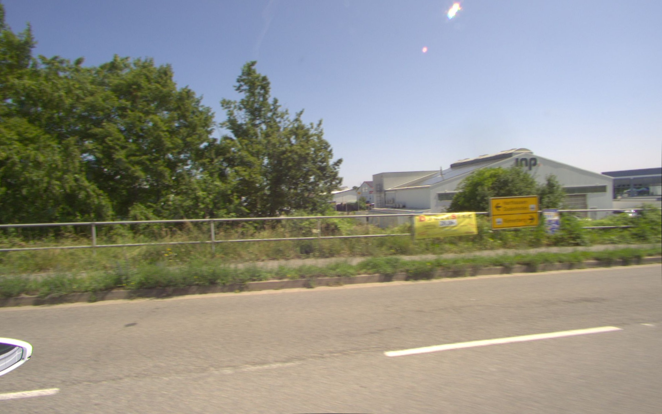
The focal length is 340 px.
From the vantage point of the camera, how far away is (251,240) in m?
9.69

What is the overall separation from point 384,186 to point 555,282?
57667 millimetres

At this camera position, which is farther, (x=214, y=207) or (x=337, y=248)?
(x=214, y=207)

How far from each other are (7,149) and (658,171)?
322 ft

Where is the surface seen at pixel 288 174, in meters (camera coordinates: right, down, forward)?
(-1.51, -1.32, 12.00)

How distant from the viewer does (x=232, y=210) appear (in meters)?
10.9

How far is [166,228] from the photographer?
1107 cm

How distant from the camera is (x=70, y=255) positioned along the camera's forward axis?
889 cm

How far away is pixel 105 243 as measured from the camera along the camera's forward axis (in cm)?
979

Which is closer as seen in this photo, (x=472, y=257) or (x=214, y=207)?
(x=472, y=257)

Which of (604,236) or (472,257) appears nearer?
(472,257)

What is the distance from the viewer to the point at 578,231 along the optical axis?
38.8 ft

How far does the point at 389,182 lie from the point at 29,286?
60519mm

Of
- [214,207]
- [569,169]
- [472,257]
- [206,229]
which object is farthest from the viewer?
[569,169]

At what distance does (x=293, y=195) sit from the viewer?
12.8 m

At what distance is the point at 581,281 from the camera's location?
692cm

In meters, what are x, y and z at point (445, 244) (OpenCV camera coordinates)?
(3.68, 0.96, 10.87)

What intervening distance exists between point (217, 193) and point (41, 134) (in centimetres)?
550

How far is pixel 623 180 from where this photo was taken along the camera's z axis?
76324 millimetres

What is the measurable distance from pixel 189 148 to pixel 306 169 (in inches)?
176

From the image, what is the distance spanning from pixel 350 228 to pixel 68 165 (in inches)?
339

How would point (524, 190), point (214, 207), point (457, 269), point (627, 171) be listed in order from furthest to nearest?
1. point (627, 171)
2. point (524, 190)
3. point (214, 207)
4. point (457, 269)

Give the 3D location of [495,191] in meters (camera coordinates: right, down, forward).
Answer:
(11.70, -1.49, 24.12)
